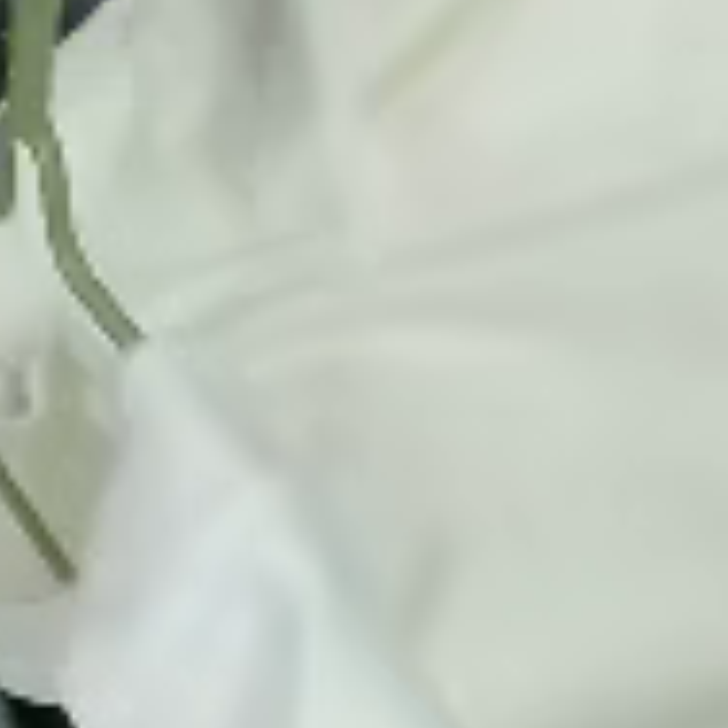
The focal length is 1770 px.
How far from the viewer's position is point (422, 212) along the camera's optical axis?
53.3cm

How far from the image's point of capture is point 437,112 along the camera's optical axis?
1.790 ft

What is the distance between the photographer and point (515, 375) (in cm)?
51.0

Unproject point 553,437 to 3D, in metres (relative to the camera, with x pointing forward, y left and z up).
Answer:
(0.503, -0.052, -0.021)

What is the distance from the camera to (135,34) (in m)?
0.578

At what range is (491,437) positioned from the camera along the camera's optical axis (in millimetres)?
506

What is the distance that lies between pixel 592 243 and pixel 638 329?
2.8cm

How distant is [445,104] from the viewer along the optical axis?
1.792ft

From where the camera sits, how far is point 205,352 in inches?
20.70

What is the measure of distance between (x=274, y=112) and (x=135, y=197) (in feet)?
0.162

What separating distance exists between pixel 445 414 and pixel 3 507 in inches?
5.01

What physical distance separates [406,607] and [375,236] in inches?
4.34

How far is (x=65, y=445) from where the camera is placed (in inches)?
19.65

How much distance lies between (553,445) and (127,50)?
0.627 ft

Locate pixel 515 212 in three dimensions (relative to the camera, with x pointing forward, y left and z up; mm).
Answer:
(525, -42, 42)

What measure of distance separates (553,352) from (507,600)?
7.1 centimetres

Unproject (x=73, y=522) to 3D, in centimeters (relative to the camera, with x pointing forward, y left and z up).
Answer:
(49.0, 8.0, -4.3)

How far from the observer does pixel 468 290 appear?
1.699 feet
